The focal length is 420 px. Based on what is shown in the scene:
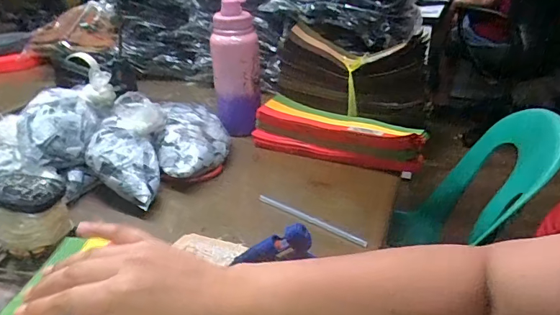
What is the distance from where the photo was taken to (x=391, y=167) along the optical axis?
729 millimetres

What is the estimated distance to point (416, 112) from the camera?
0.790 m

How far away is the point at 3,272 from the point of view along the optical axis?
49.0 cm

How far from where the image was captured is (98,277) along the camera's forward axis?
283mm

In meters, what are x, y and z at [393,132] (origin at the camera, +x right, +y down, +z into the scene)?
(0.192, -0.042, 0.712)

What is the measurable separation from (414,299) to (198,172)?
0.473 meters

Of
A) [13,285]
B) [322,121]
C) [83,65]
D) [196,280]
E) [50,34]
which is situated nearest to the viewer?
[196,280]

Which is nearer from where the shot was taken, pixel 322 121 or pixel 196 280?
pixel 196 280

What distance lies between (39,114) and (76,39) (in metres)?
0.648

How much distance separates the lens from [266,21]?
98.3 cm

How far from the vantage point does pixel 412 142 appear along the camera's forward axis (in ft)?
2.243

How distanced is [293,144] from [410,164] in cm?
21.5

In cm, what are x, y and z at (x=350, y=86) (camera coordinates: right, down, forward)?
(13.6, -13.7, 81.2)

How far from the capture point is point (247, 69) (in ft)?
2.687

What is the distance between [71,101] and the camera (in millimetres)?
712

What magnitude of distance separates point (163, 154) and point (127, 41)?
642 millimetres

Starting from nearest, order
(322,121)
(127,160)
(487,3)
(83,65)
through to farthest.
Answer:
(127,160) → (322,121) → (83,65) → (487,3)

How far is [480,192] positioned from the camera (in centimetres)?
92.5

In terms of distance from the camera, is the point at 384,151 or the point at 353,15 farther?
the point at 353,15

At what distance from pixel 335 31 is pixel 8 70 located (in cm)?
111.1

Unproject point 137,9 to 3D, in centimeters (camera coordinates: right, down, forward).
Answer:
(-38.6, -40.1, 113.9)

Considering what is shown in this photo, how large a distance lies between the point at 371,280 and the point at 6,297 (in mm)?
405

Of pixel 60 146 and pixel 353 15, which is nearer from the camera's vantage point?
pixel 60 146
